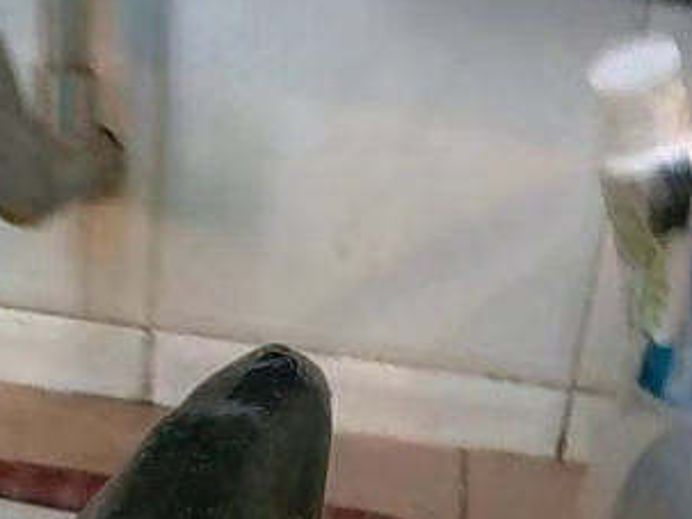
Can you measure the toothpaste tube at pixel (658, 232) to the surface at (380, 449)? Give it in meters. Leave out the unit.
0.191
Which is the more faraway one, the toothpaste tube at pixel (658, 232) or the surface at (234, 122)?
surface at (234, 122)
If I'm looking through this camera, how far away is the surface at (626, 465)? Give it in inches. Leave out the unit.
11.8
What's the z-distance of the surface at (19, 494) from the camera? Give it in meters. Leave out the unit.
0.361
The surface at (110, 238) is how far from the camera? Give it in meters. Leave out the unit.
0.419
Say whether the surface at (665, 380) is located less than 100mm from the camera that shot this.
no
